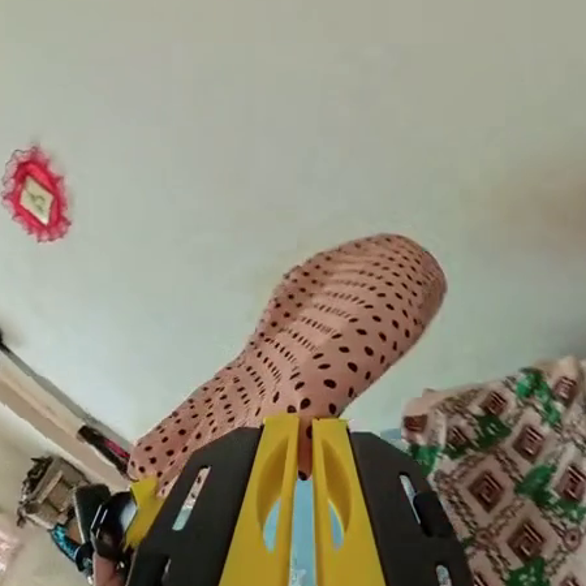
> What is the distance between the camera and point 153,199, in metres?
~0.909 metres.
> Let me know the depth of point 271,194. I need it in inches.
~31.4 inches.
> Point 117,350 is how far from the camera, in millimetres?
~1349 millimetres.
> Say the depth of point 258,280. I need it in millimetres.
~934 millimetres.
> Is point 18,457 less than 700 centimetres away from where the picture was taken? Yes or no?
Yes.
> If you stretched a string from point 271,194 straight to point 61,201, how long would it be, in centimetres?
~67.4 centimetres.
